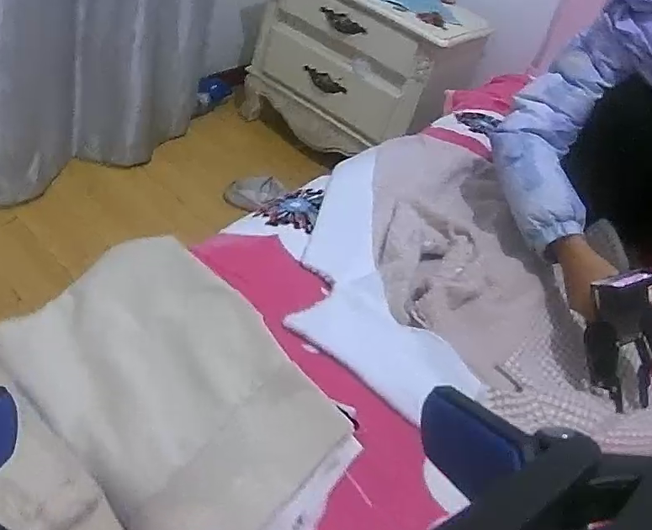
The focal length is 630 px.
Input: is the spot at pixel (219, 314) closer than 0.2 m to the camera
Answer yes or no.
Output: No.
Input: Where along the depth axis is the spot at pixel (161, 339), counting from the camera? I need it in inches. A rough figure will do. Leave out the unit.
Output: 22
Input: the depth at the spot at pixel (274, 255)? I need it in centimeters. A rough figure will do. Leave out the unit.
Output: 81
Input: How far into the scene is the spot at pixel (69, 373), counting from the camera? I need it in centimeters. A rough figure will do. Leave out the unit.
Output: 50
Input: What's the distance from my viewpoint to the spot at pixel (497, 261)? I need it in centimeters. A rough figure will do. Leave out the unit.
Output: 90
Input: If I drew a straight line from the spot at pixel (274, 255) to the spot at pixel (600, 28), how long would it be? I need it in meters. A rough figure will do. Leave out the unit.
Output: 0.62
